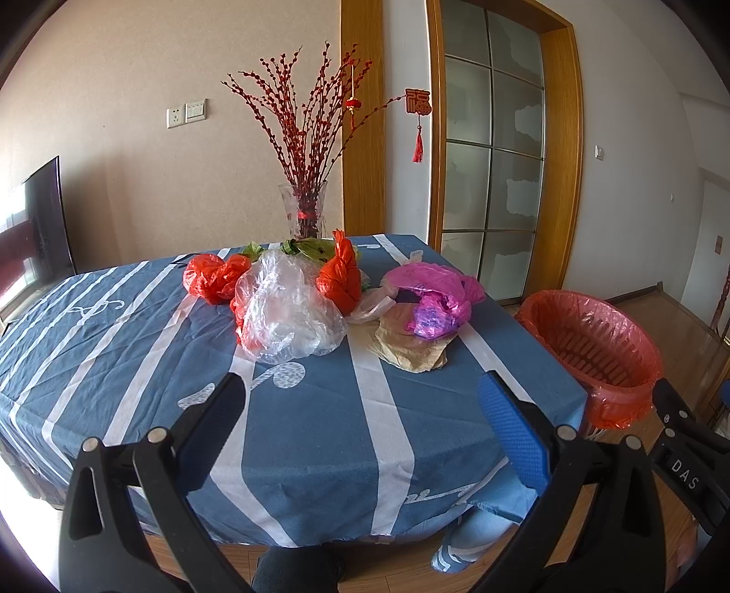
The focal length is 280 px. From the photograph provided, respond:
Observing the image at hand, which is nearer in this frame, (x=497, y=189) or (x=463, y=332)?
(x=463, y=332)

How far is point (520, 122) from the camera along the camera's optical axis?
124.0cm

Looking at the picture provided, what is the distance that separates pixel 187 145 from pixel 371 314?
1.009 m

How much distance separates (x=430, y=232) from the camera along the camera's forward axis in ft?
3.741

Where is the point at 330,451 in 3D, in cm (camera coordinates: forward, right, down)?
(19.0, -2.5, 11.7)

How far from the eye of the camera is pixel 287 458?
7.16 inches

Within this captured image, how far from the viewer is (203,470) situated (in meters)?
0.065

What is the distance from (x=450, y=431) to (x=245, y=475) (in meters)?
0.167

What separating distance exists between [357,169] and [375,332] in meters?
0.831

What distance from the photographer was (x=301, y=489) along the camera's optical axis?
0.175m

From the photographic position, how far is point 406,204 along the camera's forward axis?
3.537 feet

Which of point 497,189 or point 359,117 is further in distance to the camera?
point 497,189

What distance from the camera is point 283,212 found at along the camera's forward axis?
39.39 inches

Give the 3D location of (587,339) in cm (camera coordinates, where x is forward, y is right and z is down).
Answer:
(43.3, 45.8, 8.4)

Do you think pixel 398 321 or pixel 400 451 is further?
pixel 398 321

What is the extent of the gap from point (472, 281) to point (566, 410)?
210 mm

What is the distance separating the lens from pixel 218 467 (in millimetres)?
166

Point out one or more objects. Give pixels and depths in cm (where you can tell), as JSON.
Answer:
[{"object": "wastebasket", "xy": [593, 351], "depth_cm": 42.2}, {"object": "tan bag", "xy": [411, 349], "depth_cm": 29.2}, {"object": "blue striped tablecloth", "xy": [114, 346]}, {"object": "crumpled clear plastic bag", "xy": [288, 314]}, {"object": "pink plastic bag", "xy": [432, 292], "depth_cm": 32.6}]
